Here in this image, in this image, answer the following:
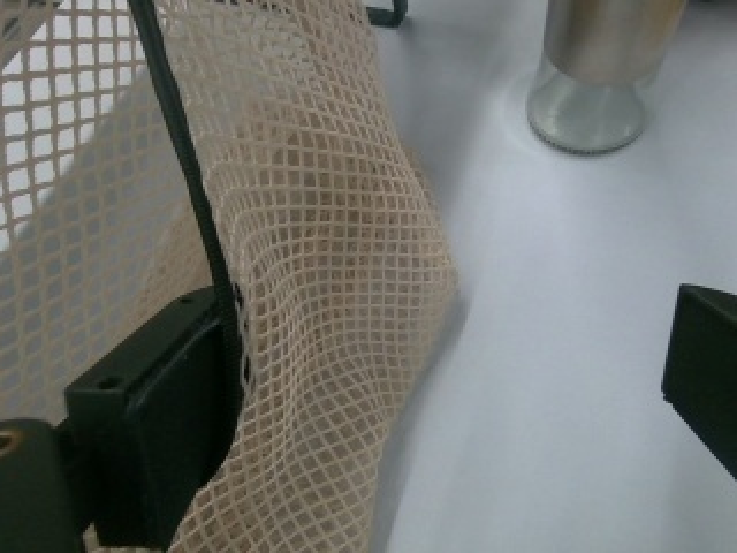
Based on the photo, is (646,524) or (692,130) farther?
(692,130)

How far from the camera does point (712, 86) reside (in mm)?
255

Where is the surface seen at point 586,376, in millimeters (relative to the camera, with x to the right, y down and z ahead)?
(96, 44, 212)

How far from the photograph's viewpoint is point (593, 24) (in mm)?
195

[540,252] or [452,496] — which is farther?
[540,252]

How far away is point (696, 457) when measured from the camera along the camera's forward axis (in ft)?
0.625

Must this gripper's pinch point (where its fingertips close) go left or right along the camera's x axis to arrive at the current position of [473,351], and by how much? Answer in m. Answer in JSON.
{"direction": "right", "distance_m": 0.028}

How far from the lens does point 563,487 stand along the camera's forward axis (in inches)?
7.78

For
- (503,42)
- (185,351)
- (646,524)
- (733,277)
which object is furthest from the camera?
(503,42)

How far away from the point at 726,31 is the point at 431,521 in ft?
1.012

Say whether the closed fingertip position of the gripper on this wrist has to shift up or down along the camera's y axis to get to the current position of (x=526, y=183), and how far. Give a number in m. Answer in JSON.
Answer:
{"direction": "up", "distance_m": 0.057}

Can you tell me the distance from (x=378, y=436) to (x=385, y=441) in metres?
0.014

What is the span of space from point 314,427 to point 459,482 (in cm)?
6.6

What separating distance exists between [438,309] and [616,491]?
0.104 meters

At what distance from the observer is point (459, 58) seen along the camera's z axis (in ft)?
0.986

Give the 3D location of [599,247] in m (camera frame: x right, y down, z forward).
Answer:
(0.113, -0.014, 0.234)

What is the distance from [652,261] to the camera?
22.5 centimetres

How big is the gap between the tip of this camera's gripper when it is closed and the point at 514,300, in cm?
13.1

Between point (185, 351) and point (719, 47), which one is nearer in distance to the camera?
point (185, 351)

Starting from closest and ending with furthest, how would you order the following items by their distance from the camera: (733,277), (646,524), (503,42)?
(646,524) → (733,277) → (503,42)

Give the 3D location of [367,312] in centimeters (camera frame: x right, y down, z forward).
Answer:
(0.0, 1.5, 21.4)

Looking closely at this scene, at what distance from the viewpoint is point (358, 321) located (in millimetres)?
213

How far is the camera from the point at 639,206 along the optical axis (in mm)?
238

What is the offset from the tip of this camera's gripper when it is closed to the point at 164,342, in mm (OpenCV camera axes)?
(-50, 2, -36)

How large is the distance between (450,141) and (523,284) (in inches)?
3.72

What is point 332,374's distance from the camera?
207mm

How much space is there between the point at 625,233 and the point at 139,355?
0.227 m
